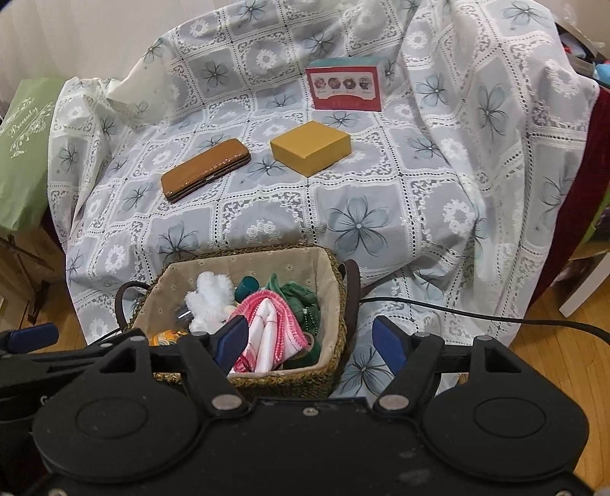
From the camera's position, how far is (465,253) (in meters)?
0.330

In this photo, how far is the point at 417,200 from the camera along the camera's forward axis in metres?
0.319

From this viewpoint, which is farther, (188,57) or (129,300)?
(188,57)

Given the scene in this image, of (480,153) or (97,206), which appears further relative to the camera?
(97,206)

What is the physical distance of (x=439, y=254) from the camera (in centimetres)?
32.8

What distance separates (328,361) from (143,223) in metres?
0.341

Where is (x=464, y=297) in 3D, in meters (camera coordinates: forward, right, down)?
(0.362, 0.218, 0.066)

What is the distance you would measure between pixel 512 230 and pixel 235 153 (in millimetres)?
402

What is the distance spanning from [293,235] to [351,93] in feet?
1.022

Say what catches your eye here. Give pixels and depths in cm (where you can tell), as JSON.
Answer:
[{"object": "white plush toy", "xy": [208, 301], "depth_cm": 29.6}, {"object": "woven basket", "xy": [337, 301], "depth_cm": 27.2}, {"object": "lace cloth", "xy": [381, 198]}, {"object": "yellow box", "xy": [311, 147], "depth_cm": 36.7}, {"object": "brown case", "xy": [206, 174], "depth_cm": 40.1}, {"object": "upright red card box", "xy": [347, 88], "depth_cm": 45.8}]

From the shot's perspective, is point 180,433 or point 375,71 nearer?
point 180,433

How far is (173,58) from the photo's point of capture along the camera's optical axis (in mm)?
477

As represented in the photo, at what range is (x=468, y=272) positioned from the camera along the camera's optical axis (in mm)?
357

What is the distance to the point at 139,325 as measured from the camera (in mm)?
274

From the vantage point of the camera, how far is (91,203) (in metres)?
0.443

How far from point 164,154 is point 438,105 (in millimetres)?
535

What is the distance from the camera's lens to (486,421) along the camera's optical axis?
0.043 metres

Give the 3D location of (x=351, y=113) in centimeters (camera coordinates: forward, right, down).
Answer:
(48.7, 7.3, -25.8)
